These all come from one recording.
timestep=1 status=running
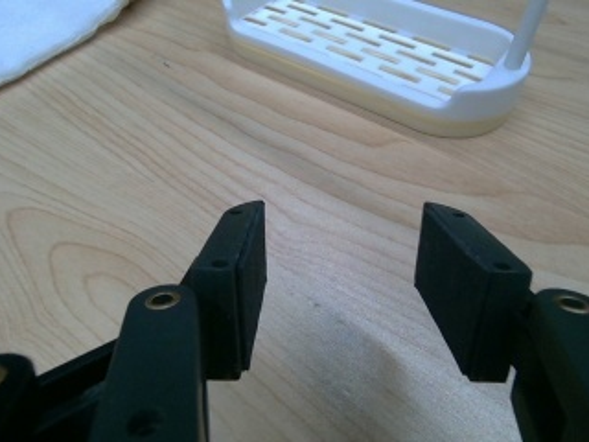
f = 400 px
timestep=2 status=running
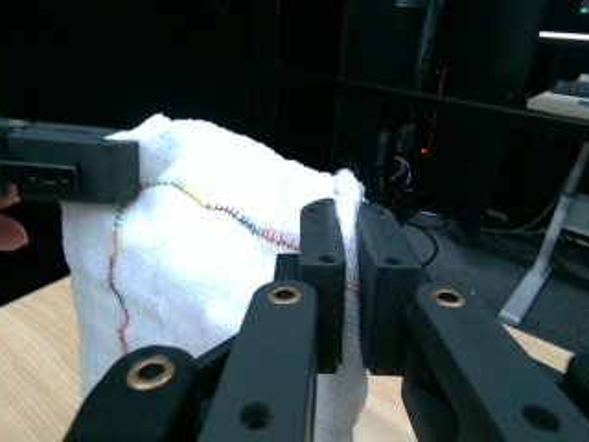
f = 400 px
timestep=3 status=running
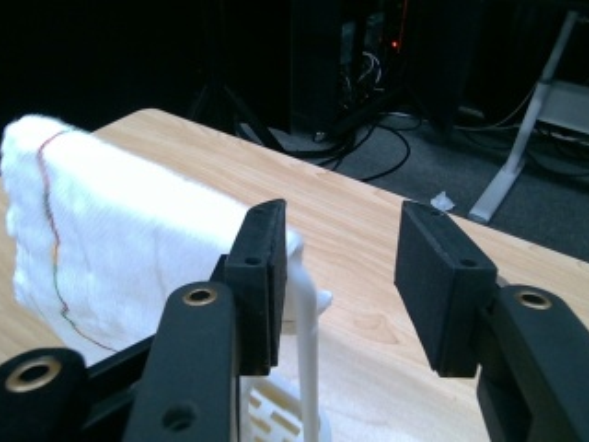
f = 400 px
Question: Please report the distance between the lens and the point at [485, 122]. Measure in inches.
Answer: 73.7 inches

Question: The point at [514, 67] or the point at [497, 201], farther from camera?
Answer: the point at [514, 67]

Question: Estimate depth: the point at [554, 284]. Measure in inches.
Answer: 13.6 inches

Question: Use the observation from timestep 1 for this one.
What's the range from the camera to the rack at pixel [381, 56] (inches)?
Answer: 7.9 inches

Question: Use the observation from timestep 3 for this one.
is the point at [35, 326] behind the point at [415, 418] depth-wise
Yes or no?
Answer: yes

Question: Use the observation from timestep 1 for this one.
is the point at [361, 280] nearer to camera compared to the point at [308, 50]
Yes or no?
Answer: yes

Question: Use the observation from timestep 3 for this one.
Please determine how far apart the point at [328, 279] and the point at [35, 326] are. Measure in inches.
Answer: 9.8 inches

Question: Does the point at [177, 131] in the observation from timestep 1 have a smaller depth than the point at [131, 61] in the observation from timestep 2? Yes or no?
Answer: yes

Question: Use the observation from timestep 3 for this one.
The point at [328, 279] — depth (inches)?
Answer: 14.2 inches

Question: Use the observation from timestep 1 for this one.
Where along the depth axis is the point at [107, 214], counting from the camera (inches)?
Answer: 6.3 inches

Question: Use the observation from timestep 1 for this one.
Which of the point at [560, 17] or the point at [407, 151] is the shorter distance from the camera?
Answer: the point at [407, 151]

